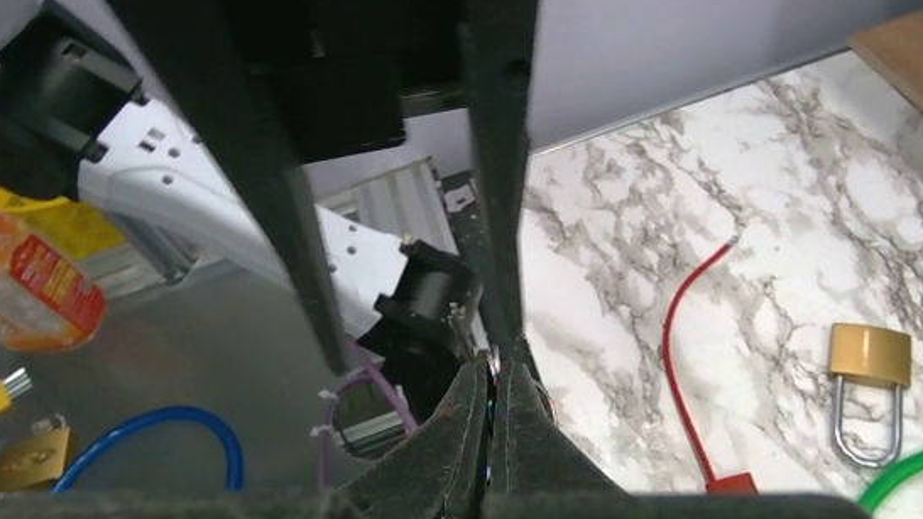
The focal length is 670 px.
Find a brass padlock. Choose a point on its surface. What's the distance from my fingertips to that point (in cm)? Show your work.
Where the fingertips would meet: pixel (497, 380), depth ≈ 14.9 cm
Brass padlock: pixel (871, 355), depth ≈ 50.0 cm
Ahead = object depth − fingertip depth = 50.0 − 14.9 = 35.1 cm
Right of the fingertips ≈ 26.8 cm
Down from the fingertips ≈ 2.8 cm
Total distance = √(ahead² + right² + down²) = √(35.1² + 26.8² + 2.8²) = 44.3 cm
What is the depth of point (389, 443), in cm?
54.9
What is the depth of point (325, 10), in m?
0.172
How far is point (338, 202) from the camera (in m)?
0.739
